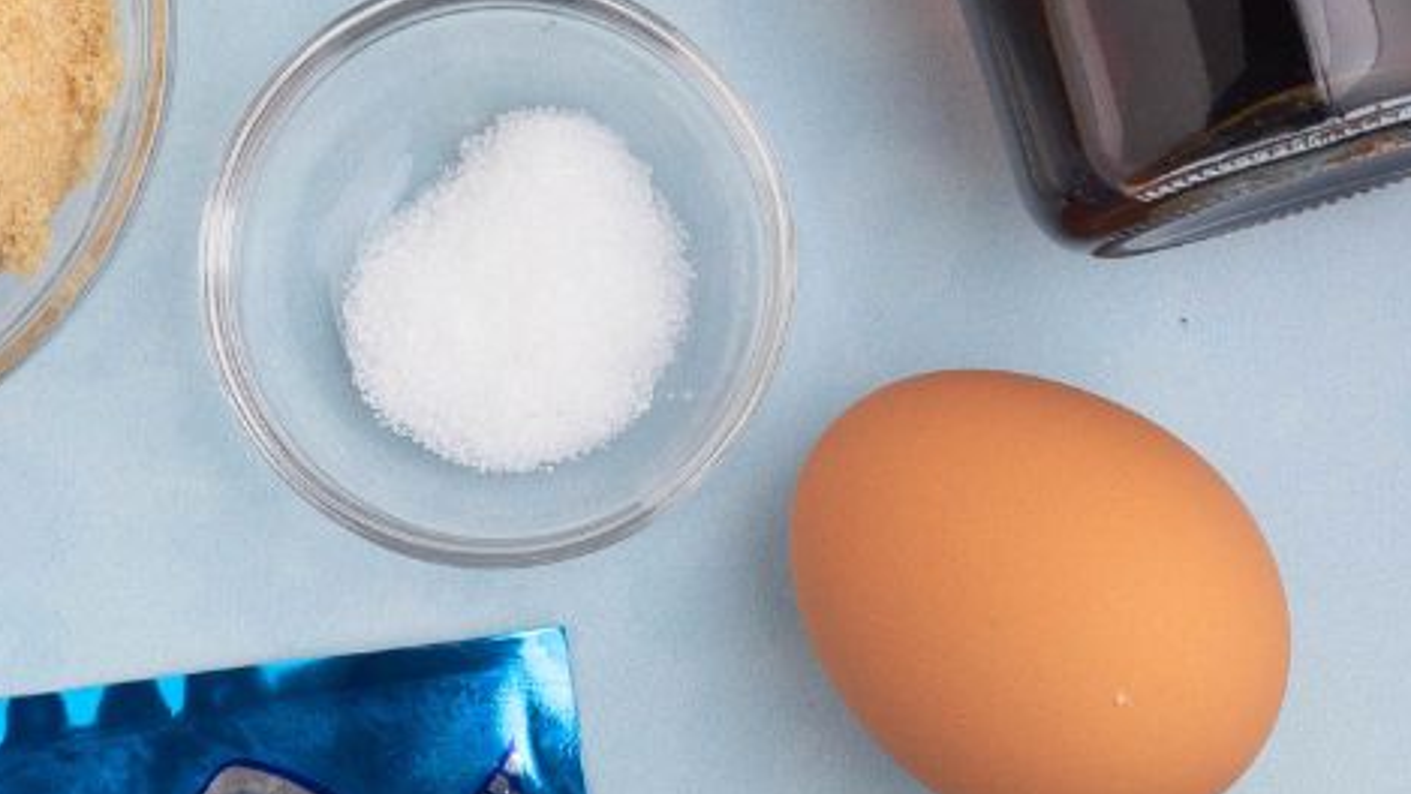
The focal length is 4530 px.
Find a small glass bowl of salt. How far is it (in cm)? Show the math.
Location: (494, 266)
Edges: (314, 509), (678, 31)
Span in the image = √((678 − 314)² + (509 − 31)²) = 601 px
True span ≈ 6.9 cm
Distance = focal length × true span / span in the image = 4530 × 6.9 / 601 = 52.0 cm
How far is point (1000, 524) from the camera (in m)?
0.483
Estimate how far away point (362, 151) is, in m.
0.528
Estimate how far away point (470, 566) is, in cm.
52.4
